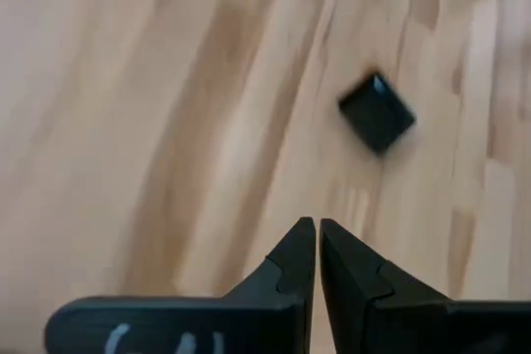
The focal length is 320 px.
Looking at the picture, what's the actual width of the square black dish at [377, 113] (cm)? ~5.9 centimetres.
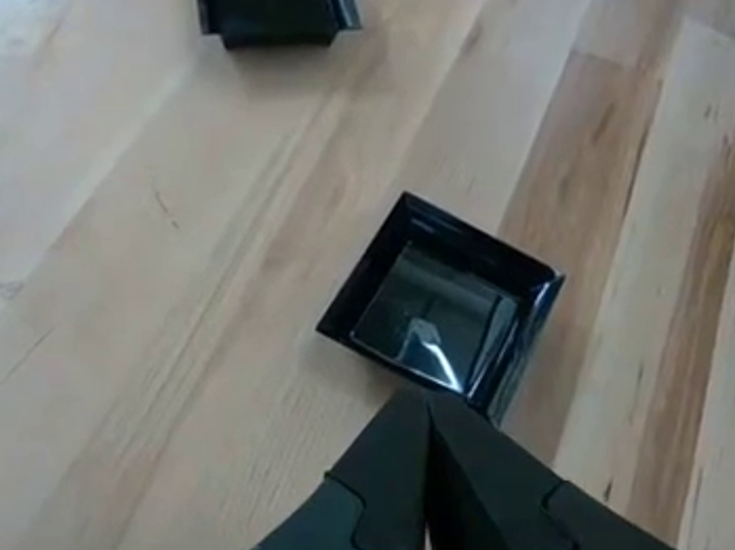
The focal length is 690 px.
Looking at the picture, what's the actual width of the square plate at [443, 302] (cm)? ~6.3 centimetres.
